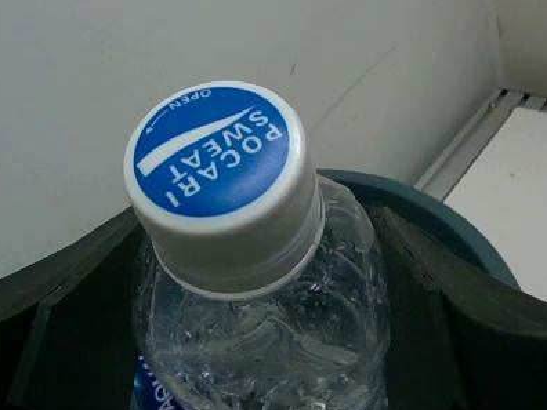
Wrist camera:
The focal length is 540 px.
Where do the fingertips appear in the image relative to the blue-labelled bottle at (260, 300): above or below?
above

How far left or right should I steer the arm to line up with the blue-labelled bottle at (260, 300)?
right: 2 millimetres

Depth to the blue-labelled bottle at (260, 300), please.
113 millimetres

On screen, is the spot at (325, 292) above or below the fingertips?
below

